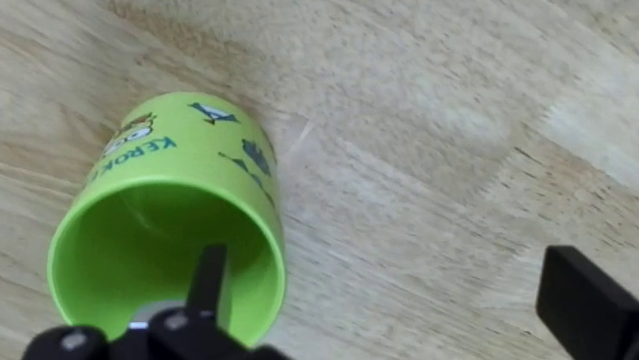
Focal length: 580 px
The camera is separated from the spot at column 434, row 125 by 0.292 m.
The camera is separated from the spot at column 596, row 324 by 0.136 m.
The camera is separated from the spot at column 555, row 89 by 0.291 m.
The camera is separated from the spot at column 167, row 151 by 0.202 m.
The camera is separated from the spot at column 533, row 219 by 0.323 m.
The camera is separated from the spot at column 601, row 21 by 0.279 m.
The camera depth at the spot at column 147, row 211 is 0.286 m.
